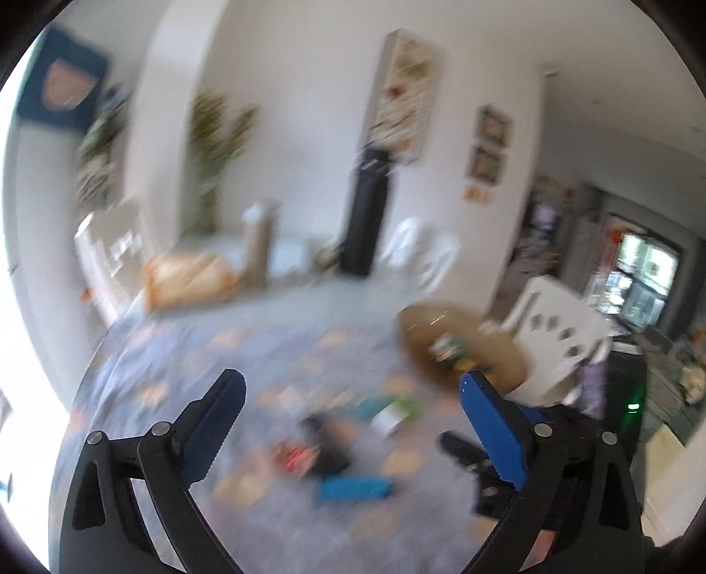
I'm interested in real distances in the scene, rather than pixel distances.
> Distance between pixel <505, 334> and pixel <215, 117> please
about 1.069 metres
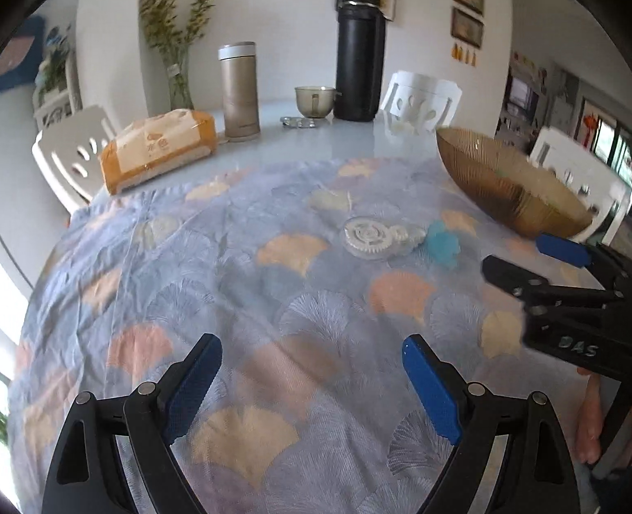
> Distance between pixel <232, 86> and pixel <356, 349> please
about 0.451 metres
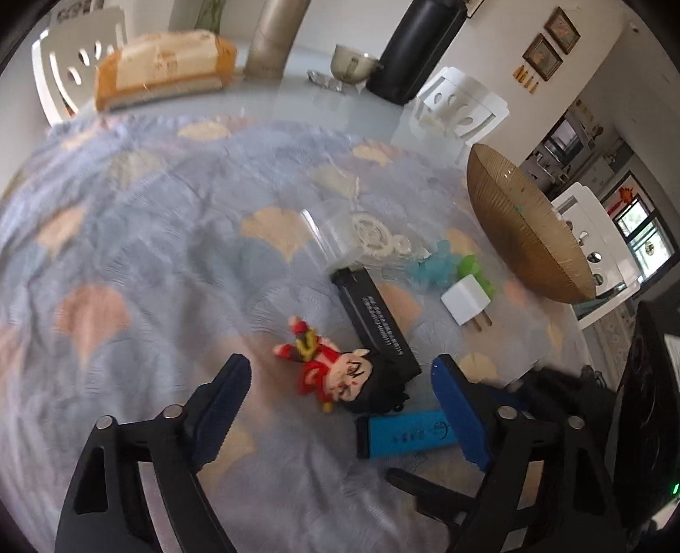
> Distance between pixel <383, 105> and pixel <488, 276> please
about 0.420 metres
